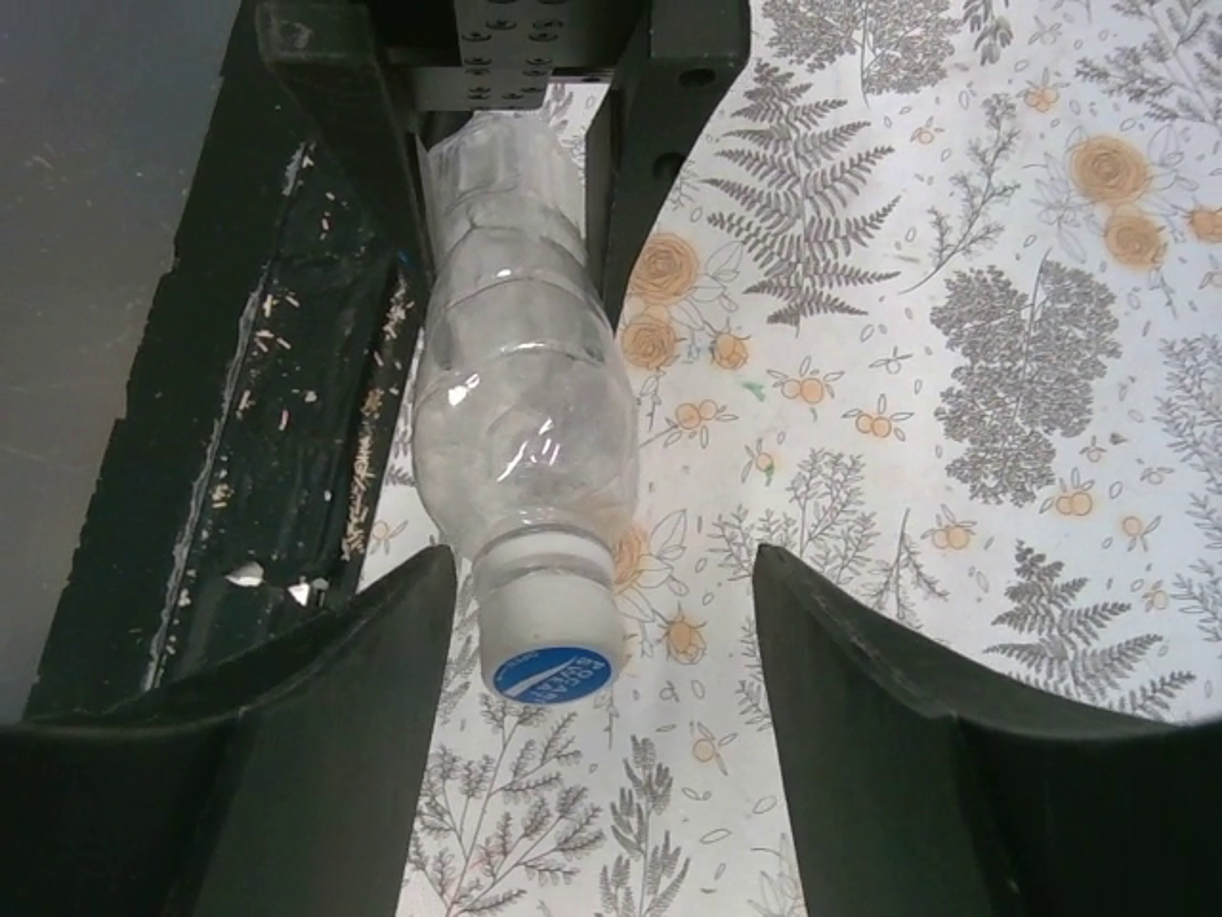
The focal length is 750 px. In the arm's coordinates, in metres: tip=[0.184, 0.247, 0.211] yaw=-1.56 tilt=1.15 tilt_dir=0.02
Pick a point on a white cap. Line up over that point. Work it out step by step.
White cap: pixel (548, 625)
Going straight down, the gripper lands at: (606, 570)
Gap right in the picture ≈ -0.010 m
Gap up in the picture ≈ -0.013 m
Picture right, in the arm's axes = (cos(yaw), sin(yaw)) = (cos(-1.56), sin(-1.56)) = (0.011, -1.000)
Picture up, in the arm's axes = (-sin(yaw), cos(yaw)) = (1.000, 0.011)
Move = gap right × picture right + gap up × picture up = -0.010 × (0.011, -1.000) + (-0.013) × (1.000, 0.011) = (-0.013, 0.010) m
New position = tip + move = (0.184, 0.247) + (-0.013, 0.010) = (0.171, 0.257) m
Distance to move = √((-0.013)² + 0.010²) = 0.016 m
Lined up already (within 0.02 m)? 0.016 < 0.02, so yes
